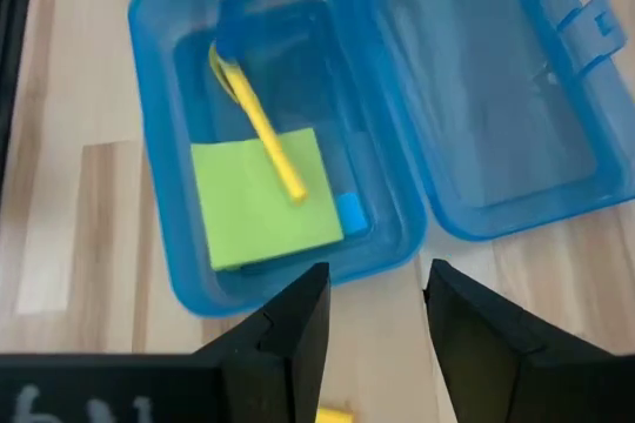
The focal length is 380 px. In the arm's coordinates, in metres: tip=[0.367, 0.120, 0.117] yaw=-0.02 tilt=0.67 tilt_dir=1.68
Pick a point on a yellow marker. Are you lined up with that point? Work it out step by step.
Yellow marker: pixel (227, 71)
Where the gripper would land if it went straight down: (381, 307)
Offset right in the image: about -0.098 m
Offset up in the image: about 0.153 m
Image right, in the arm's axes = (cos(yaw), sin(yaw)) = (cos(-0.02), sin(-0.02)) = (1.000, -0.020)
Image up, in the arm's axes = (-sin(yaw), cos(yaw)) = (0.020, 1.000)
Move = offset right * image right + offset up * image up = -0.098 * (1.000, -0.020) + 0.153 * (0.020, 1.000) = (-0.095, 0.155) m
Goal = tip + move = (0.367, 0.120) + (-0.095, 0.155) = (0.272, 0.275) m
Distance to move = sqrt((-0.095)^2 + 0.155^2) = 0.182 m
Lined up (within 0.02 m)? 0.182 >= 0.02, so no
